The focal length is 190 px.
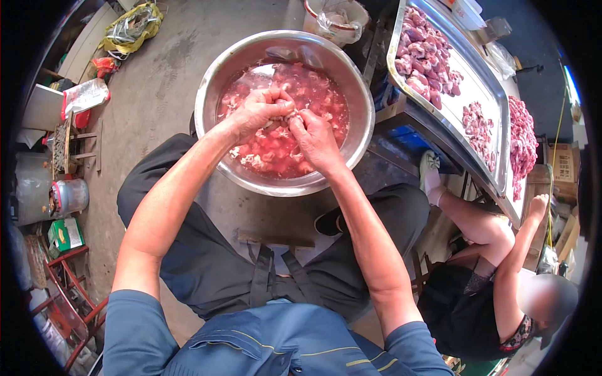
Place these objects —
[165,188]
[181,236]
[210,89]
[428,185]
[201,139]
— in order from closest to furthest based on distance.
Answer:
[165,188]
[201,139]
[181,236]
[210,89]
[428,185]

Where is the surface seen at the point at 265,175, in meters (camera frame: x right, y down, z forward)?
(-0.076, -0.039, 0.422)

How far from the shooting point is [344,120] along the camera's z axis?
1.450ft

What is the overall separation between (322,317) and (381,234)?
169 millimetres

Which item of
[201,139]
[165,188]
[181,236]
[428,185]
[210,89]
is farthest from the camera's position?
[428,185]

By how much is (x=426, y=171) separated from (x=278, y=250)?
2.141 ft

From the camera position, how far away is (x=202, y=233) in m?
0.319

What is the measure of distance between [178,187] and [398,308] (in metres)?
0.363

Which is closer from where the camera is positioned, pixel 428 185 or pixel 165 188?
pixel 165 188

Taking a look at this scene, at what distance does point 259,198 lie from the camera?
715 mm

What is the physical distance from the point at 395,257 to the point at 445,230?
946mm

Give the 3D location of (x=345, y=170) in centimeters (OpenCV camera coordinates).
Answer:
(7.1, -3.6, 29.4)

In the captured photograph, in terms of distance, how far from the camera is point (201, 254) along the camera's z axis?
0.302m

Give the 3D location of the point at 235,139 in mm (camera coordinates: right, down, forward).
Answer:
(-99, -83, 278)

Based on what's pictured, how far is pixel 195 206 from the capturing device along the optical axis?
1.095 feet

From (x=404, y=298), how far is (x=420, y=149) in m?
0.715

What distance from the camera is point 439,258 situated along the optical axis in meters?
0.908

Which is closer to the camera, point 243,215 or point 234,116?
point 234,116

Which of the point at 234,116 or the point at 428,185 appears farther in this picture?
the point at 428,185

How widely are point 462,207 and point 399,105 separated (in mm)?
511

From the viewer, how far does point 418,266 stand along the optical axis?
2.628ft

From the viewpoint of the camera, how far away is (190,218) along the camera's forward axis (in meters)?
0.311

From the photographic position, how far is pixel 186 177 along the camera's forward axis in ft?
0.764
